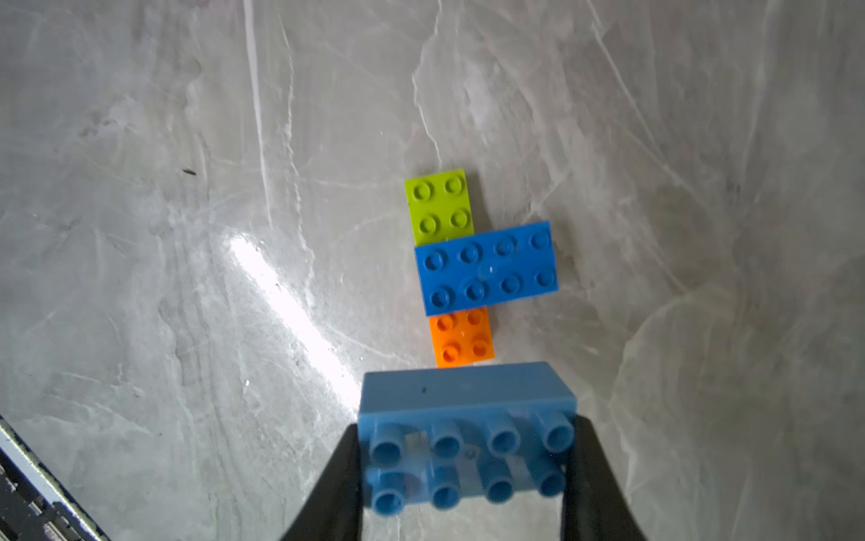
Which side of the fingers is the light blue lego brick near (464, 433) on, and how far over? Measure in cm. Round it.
About 1 centimeter right.

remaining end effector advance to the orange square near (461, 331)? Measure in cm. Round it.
Still 7 centimeters.

